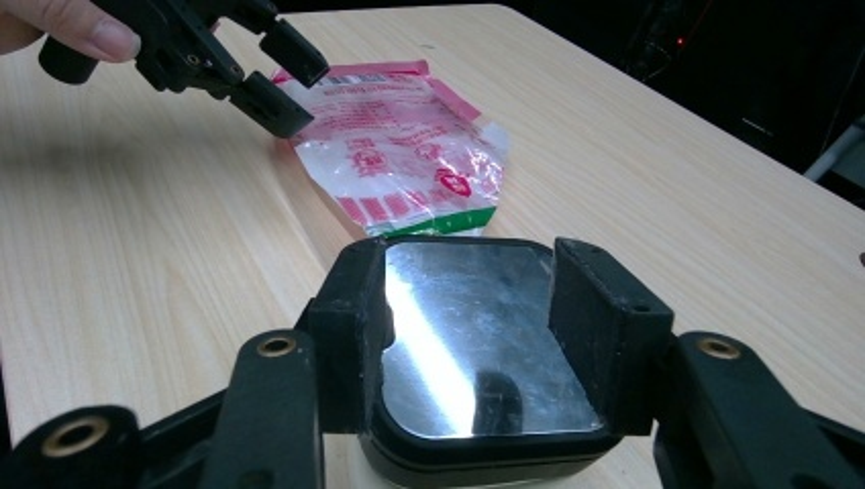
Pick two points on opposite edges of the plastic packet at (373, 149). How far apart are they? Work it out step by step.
Physical size: about 15.0 cm
Opposite edges: (296, 151), (506, 146)
Apparent size = sqrt((506 - 296)^2 + (151 - 146)^2) = 210 px
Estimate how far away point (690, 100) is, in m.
1.727
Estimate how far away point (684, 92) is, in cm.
175.3
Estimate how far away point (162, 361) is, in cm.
19.2
